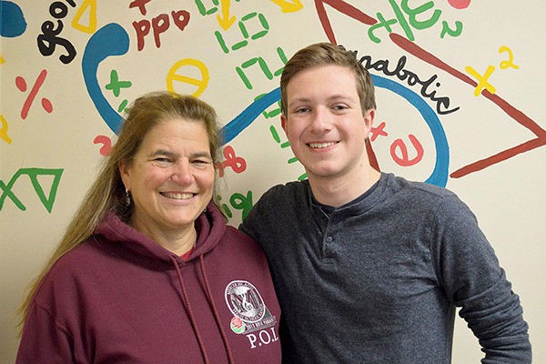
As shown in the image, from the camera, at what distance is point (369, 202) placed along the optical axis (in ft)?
3.93

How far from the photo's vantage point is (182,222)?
1204mm

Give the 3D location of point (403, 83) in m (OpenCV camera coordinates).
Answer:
(0.36, -0.27, 1.40)

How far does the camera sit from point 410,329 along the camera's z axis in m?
1.15

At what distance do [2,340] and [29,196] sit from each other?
0.46 m

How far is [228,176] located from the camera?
5.04 feet

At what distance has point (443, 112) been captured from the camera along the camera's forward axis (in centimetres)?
138

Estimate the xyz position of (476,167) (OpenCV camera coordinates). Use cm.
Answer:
(54, -4, 138)

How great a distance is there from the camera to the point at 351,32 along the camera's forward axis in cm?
143

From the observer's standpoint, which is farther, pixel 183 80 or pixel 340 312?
pixel 183 80

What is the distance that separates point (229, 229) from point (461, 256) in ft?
1.91

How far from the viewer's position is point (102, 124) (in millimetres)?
1576

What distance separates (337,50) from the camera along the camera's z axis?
1218mm

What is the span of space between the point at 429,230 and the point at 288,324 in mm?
420

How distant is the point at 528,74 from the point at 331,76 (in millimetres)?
547

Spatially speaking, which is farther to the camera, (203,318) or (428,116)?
(428,116)

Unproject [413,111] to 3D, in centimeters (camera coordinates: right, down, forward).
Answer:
(38, -19, 140)

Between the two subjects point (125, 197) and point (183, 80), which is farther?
point (183, 80)

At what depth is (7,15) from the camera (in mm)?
1605

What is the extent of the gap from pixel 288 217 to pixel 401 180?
0.98 ft

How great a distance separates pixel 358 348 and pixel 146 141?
2.23 feet
